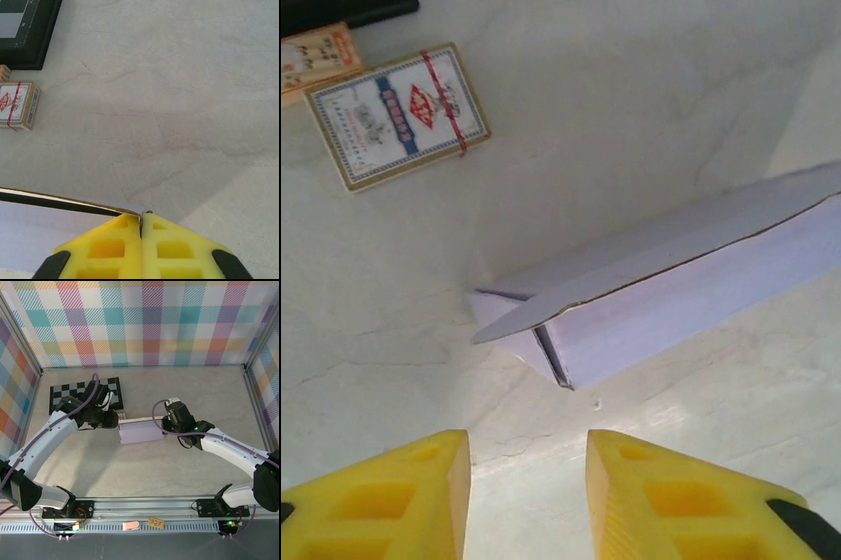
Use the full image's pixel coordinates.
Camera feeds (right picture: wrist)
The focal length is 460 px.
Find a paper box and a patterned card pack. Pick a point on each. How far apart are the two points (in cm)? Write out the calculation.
Paper box: pixel (718, 274), depth ≈ 16.3 cm
Patterned card pack: pixel (397, 113), depth ≈ 25.4 cm
Difference across the image ≈ 16.7 cm
Depth difference = 25.4 − 16.3 = 9.1 cm
Total distance = √(difference across the image² + depth difference²) = √(16.7² + 9.1²) = 19.0 cm
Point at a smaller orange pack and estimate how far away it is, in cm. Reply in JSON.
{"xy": [298, 64], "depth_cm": 24.5}
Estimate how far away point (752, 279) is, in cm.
17.0
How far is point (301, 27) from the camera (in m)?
0.246
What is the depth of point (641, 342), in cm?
15.6
